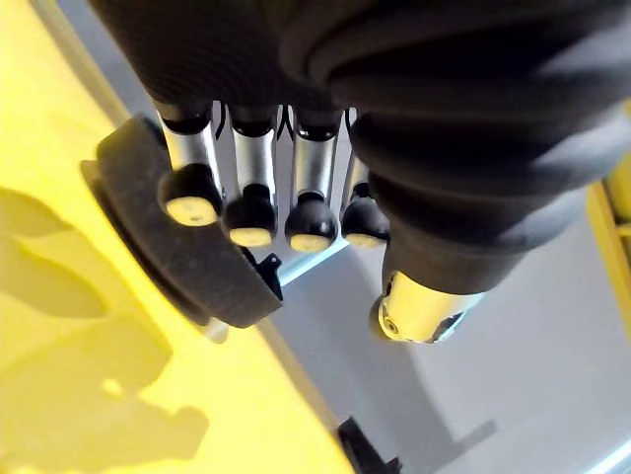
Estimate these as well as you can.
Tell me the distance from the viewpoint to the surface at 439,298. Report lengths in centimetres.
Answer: Along the camera's viewing axis, the surface at 439,298 is 9.1 cm out.
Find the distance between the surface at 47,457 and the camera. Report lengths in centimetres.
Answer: The depth of the surface at 47,457 is 7.8 cm.
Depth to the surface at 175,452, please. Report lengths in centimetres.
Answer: The distance from the camera to the surface at 175,452 comes out to 11.9 cm.
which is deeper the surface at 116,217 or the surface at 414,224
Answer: When the surface at 116,217 and the surface at 414,224 are compared by camera distance, the farther is the surface at 116,217.
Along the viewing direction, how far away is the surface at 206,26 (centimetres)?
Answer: The distance between the lens and the surface at 206,26 is 5.9 cm.
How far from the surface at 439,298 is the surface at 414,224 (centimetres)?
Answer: The distance of the surface at 414,224 from the surface at 439,298 is about 3.6 cm.
